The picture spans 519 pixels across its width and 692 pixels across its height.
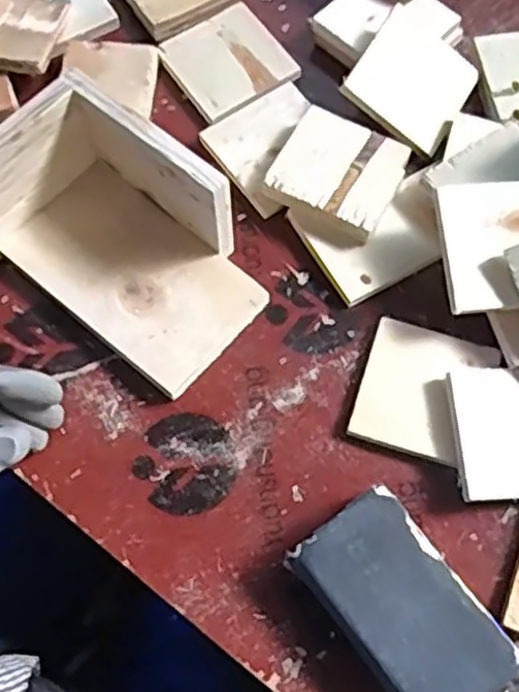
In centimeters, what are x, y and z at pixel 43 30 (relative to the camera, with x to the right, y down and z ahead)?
(-17.4, -25.5, 61.3)

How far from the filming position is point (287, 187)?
0.55 m

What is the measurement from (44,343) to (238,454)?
16.0cm

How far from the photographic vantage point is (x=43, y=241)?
0.56 metres

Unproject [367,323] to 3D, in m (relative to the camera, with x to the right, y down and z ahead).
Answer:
(0.080, -0.016, 0.545)

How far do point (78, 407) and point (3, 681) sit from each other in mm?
180

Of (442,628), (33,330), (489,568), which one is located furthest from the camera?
(33,330)

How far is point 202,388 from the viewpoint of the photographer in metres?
0.52

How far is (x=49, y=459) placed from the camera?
19.82 inches

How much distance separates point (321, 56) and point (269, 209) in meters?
0.17

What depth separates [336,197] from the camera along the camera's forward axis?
21.56 inches

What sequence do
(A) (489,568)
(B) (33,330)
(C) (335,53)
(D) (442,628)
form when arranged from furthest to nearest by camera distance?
(C) (335,53), (B) (33,330), (A) (489,568), (D) (442,628)

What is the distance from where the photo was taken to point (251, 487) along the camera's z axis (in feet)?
1.65

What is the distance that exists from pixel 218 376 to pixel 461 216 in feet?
0.67

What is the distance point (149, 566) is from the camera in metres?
0.48

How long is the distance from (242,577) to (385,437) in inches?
5.21

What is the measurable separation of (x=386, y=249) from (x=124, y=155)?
215mm

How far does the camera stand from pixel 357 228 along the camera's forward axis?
1.779 feet

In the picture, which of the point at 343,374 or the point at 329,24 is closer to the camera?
the point at 343,374

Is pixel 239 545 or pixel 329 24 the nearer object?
pixel 239 545

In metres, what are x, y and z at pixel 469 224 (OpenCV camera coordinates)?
(0.148, -0.085, 0.517)

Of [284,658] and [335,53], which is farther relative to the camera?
[335,53]

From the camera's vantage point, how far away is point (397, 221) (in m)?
0.56
